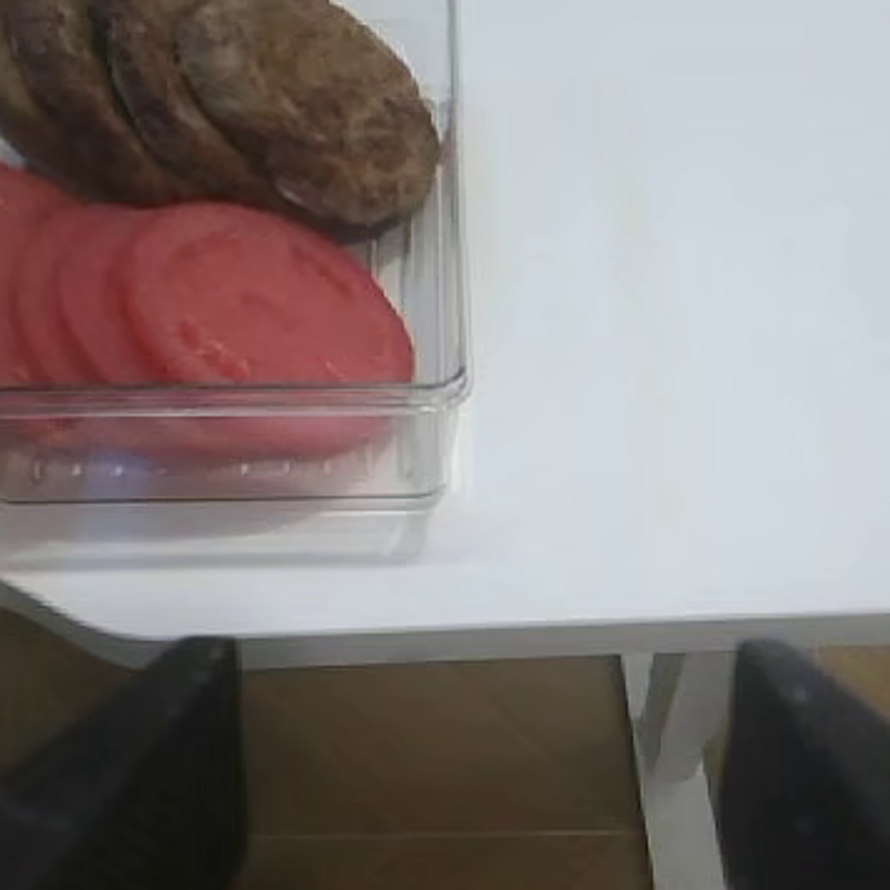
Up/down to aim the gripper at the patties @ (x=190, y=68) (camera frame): up
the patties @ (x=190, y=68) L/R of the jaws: left
